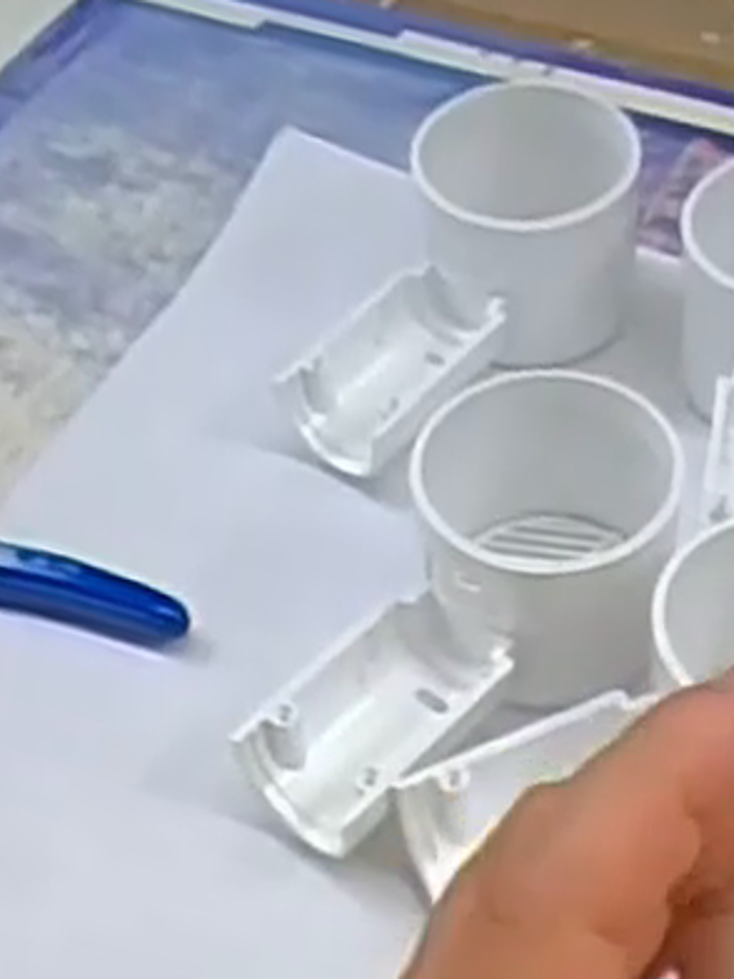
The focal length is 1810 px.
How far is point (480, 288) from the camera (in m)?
0.450
